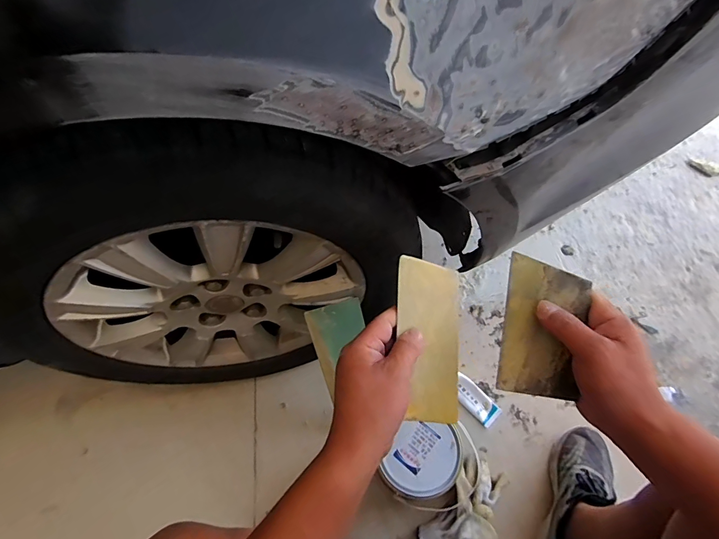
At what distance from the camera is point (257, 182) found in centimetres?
43.6

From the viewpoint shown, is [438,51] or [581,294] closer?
[438,51]

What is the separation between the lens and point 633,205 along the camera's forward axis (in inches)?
46.10

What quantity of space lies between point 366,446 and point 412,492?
41.7 cm

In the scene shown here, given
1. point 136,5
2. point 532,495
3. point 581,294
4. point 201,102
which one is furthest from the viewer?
point 532,495

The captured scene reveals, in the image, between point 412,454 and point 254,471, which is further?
point 254,471

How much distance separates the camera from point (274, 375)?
914 millimetres

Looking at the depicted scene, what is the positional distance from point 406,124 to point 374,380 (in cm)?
22.3

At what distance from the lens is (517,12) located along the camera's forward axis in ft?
1.04

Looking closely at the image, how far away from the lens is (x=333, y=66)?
28.6 cm

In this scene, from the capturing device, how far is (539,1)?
12.42 inches

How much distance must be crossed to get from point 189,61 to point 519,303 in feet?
1.12

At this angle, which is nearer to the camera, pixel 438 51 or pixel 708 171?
pixel 438 51

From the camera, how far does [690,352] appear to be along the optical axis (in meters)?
0.94

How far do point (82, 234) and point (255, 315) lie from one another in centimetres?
33.9

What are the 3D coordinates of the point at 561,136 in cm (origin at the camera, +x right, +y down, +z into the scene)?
(21.1, -13.9, 41.5)

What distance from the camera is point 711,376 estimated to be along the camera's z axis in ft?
2.97

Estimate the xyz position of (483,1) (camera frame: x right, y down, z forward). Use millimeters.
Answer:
(93, -202, 298)

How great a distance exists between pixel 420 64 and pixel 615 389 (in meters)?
0.31

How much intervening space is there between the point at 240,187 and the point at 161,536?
0.36m

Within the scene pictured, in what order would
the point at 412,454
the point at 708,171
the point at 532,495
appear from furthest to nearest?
1. the point at 708,171
2. the point at 532,495
3. the point at 412,454

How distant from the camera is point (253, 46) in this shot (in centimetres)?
26.2

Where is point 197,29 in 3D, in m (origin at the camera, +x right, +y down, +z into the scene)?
(-0.101, -0.149, 0.246)
